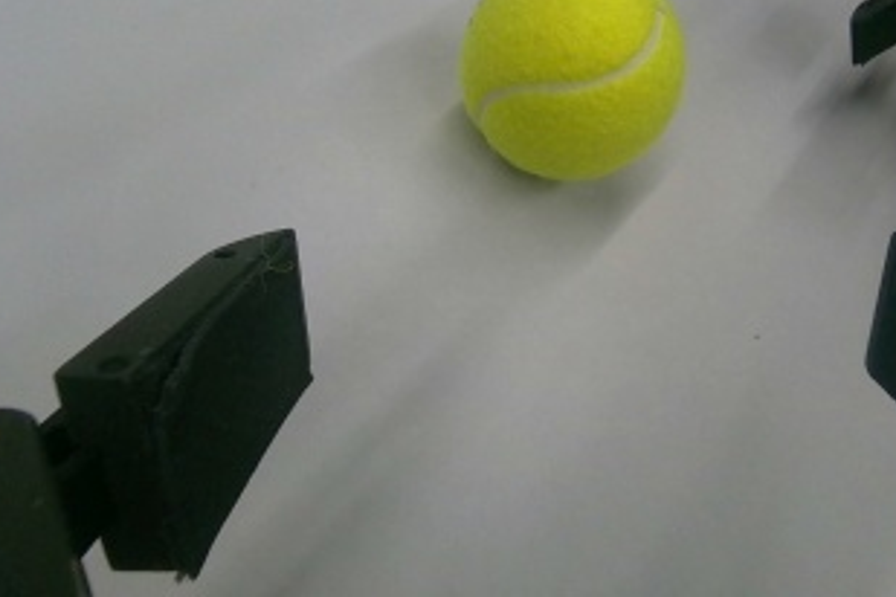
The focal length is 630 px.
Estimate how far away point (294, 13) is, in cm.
21.3
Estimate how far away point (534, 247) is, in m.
0.197
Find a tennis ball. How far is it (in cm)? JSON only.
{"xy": [575, 42], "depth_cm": 15.8}
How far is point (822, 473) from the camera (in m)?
0.190
